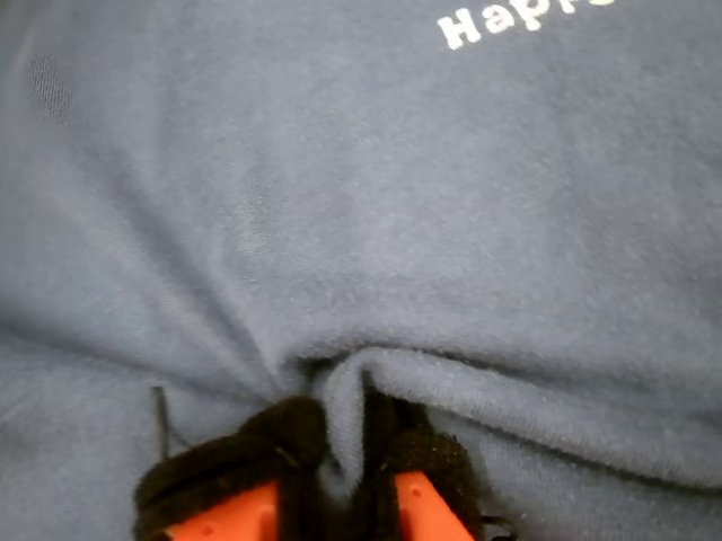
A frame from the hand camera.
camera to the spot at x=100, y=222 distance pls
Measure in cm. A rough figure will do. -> approximately 13 cm
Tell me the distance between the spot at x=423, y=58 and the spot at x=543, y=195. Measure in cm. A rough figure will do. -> approximately 6 cm
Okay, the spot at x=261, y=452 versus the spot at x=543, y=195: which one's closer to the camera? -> the spot at x=261, y=452
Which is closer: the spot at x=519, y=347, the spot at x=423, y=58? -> the spot at x=519, y=347
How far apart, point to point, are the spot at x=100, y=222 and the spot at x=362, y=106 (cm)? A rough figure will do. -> approximately 10 cm
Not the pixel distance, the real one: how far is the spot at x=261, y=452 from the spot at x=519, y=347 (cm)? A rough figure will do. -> approximately 7 cm
